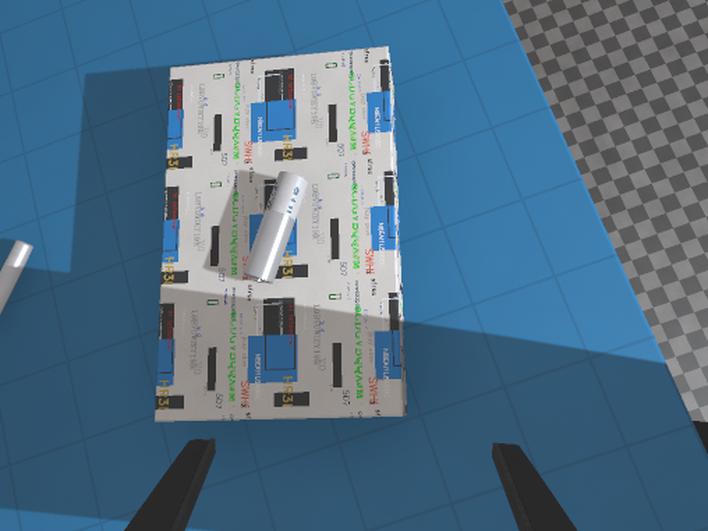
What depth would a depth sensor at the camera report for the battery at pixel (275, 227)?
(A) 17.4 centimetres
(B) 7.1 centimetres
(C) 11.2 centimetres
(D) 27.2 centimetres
D
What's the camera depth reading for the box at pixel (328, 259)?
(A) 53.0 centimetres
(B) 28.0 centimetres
B
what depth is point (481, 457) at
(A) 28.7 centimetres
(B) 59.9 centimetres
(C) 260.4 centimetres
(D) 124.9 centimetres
A
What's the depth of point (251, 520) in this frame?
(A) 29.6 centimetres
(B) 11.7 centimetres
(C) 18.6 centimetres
A
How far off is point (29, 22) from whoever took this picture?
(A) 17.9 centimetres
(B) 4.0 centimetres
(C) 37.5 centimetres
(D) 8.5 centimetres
C
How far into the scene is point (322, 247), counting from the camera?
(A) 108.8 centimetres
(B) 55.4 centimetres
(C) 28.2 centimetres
C
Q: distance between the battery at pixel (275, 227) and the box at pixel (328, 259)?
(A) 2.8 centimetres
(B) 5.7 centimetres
A
